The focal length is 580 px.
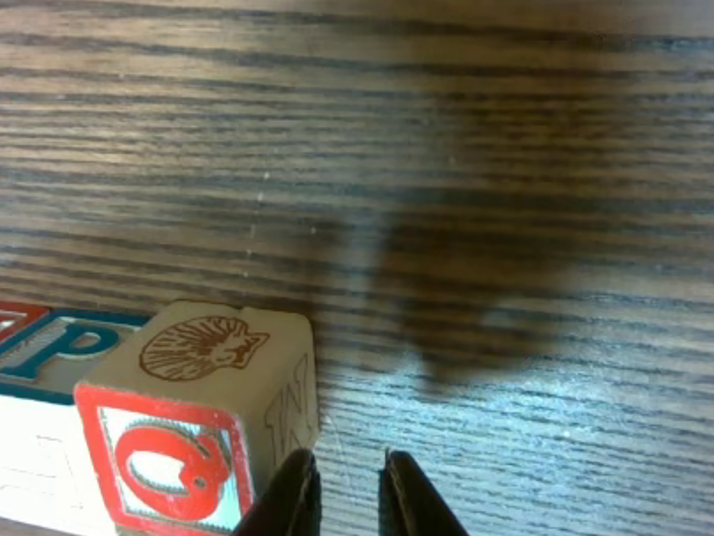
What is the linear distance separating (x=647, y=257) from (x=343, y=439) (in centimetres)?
6.7

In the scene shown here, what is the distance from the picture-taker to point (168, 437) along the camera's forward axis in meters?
0.087

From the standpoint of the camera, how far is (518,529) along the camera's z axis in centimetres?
11.5

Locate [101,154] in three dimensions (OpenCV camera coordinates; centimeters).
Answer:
(-4.7, -2.1, 10.5)

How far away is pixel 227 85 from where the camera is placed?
94mm

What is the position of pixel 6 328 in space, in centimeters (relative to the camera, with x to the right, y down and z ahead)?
(-7.3, 1.2, 11.6)

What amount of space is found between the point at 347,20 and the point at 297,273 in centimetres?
4.3

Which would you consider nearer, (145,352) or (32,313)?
(145,352)

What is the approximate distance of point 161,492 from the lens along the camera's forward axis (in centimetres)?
9.1

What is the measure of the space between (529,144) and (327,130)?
0.103 ft

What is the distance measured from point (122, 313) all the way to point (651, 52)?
10.6 cm

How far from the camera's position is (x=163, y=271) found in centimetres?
11.2

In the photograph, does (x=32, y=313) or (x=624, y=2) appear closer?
(x=624, y=2)

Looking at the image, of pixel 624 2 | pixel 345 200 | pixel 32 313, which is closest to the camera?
pixel 624 2

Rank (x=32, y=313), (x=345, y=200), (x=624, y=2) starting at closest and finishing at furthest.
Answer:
(x=624, y=2) → (x=345, y=200) → (x=32, y=313)

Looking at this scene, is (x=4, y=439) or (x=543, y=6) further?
(x=4, y=439)

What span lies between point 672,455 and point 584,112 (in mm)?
62

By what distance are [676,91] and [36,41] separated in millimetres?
103

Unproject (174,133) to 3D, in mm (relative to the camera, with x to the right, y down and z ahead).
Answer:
(-32, -24, 100)

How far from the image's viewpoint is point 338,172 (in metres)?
0.095

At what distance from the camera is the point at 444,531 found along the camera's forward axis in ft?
0.214

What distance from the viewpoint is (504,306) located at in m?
0.097

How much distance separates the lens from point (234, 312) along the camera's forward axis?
0.109 metres
